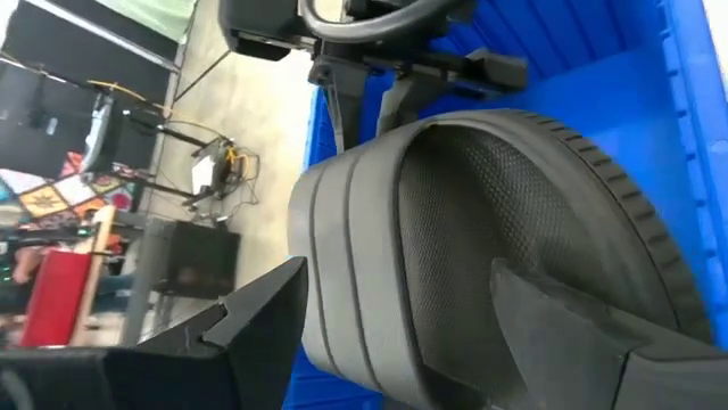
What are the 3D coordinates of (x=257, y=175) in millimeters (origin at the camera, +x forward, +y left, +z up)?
(2856, 849, 252)

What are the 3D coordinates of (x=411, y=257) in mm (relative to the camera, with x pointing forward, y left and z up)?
(137, -16, -18)

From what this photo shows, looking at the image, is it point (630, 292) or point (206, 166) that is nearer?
point (630, 292)

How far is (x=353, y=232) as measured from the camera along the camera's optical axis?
0.14 meters

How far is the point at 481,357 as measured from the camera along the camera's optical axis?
0.12 metres

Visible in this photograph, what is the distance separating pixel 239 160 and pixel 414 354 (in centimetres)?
324.3

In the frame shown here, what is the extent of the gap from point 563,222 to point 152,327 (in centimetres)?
323.9

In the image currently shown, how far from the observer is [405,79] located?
21.7 cm

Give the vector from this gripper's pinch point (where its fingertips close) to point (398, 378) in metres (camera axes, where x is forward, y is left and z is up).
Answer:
(0.013, 0.000, -0.038)

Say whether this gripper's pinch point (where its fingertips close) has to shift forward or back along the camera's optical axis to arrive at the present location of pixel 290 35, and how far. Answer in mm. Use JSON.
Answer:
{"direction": "forward", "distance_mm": 85}

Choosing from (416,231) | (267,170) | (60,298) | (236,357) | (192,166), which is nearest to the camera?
(236,357)

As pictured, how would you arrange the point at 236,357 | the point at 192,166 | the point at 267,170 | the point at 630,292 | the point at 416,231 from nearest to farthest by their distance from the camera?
1. the point at 236,357
2. the point at 630,292
3. the point at 416,231
4. the point at 267,170
5. the point at 192,166

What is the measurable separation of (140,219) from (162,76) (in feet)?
9.76

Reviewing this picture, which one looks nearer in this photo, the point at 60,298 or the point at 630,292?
the point at 630,292

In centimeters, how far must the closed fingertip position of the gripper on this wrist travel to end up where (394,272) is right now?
1.2

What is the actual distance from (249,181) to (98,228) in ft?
3.44

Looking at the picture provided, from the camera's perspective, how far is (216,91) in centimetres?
393.5

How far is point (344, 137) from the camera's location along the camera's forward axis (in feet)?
0.69

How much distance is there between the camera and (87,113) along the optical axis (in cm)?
264.3

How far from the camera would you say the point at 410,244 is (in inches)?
5.42

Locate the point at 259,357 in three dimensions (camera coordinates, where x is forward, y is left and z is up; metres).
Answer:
(0.070, 0.021, -0.028)

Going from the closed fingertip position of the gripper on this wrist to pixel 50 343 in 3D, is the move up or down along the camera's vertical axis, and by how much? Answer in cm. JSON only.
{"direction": "down", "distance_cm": 74.8}

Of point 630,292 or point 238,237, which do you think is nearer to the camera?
point 630,292

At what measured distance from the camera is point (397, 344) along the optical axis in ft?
0.40

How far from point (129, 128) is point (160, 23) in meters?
2.84

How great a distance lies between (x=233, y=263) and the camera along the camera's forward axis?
272.0cm

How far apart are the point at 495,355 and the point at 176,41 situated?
593.5 cm
